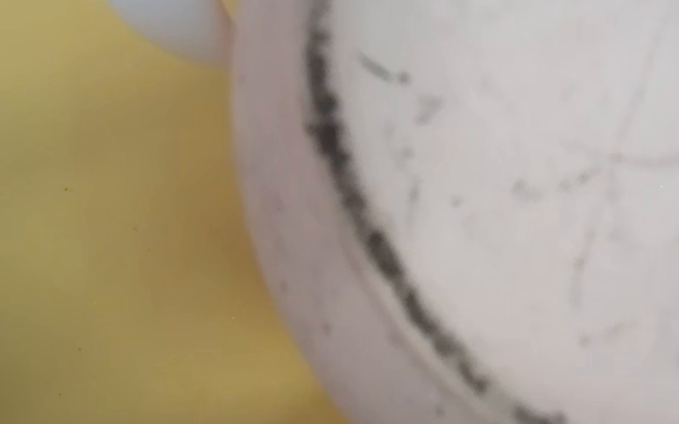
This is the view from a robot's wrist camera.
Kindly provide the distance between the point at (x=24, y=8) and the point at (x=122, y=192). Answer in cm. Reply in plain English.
roughly 4.3 cm
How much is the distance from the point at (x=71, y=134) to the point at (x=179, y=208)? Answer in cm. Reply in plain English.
Looks like 2.8 cm.
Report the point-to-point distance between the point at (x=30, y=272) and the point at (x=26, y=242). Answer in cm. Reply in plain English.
Best guess: 0.6 cm.
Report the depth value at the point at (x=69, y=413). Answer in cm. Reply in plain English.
Maybe 13.7 cm.
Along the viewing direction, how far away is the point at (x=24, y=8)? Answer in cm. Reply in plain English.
The depth is 15.2 cm.
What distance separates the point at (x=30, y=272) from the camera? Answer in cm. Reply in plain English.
14.2 cm from the camera.
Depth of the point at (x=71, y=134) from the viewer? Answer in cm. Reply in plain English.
It's 14.6 cm away.
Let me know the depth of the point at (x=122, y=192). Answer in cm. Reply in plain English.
The depth is 14.3 cm.
